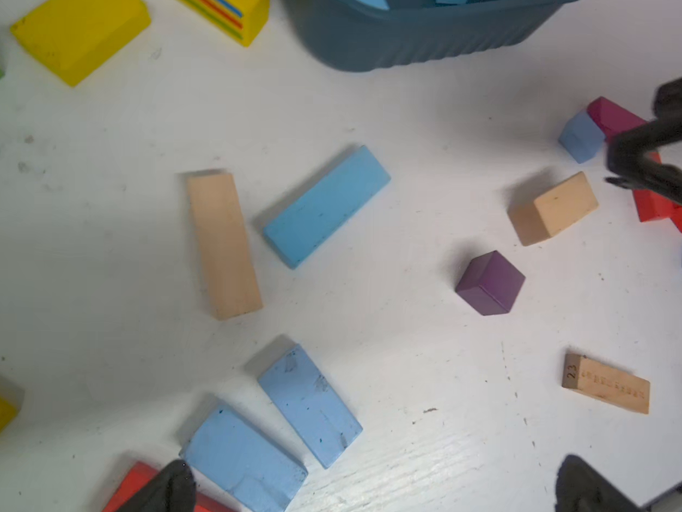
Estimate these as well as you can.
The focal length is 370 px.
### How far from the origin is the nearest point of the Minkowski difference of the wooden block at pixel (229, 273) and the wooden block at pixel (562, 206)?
20 centimeters.

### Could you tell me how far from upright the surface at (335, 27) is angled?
8 degrees.

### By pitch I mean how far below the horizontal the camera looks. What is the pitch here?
71 degrees.

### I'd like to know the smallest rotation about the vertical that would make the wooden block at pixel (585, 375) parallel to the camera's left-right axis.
19 degrees.

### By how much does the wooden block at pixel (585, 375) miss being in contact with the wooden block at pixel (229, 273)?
23 centimeters.

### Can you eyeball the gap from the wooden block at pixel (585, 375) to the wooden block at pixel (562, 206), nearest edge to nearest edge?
8 centimeters.

